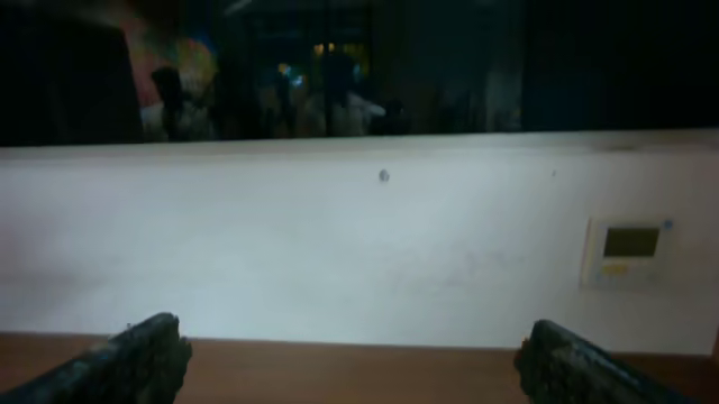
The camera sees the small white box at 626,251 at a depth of 59.5 centimetres.
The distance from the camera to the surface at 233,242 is 67.8 centimetres.
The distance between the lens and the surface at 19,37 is 63.4 centimetres.
